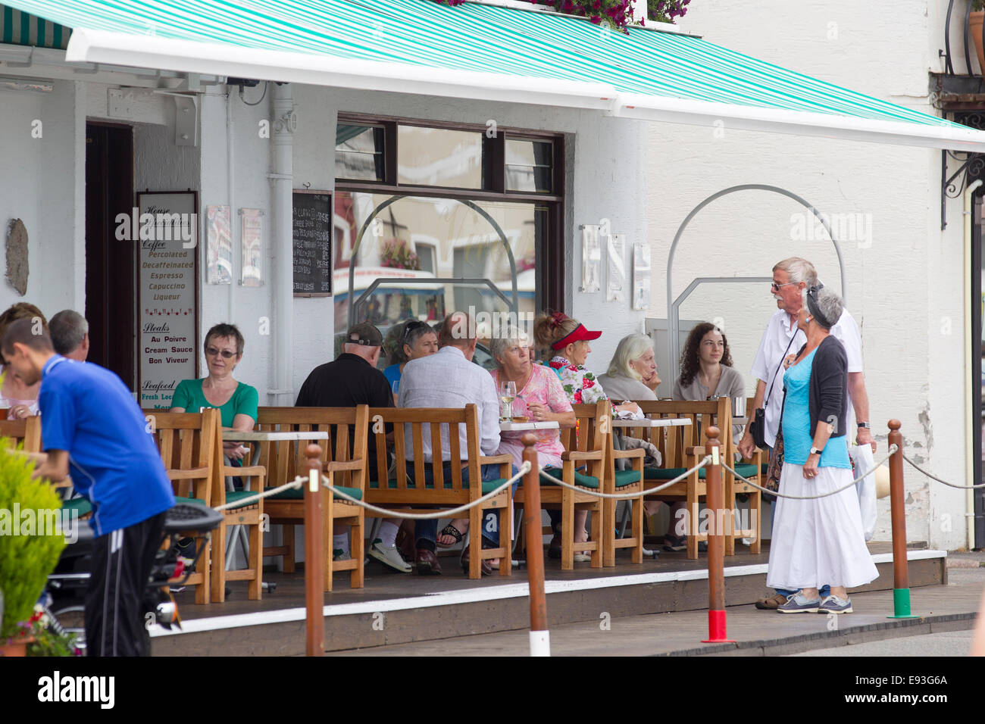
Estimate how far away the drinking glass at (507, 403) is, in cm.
1520.9
